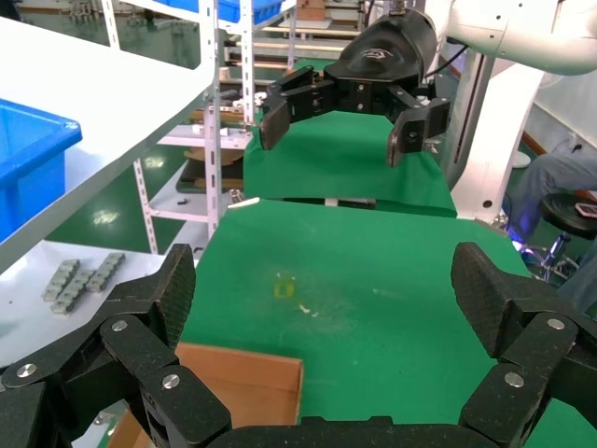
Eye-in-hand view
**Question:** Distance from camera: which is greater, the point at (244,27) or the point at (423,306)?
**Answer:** The point at (244,27)

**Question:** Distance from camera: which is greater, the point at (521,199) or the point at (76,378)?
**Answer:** The point at (521,199)

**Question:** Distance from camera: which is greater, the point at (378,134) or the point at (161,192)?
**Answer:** The point at (161,192)

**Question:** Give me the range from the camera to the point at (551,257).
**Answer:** 6.5 feet

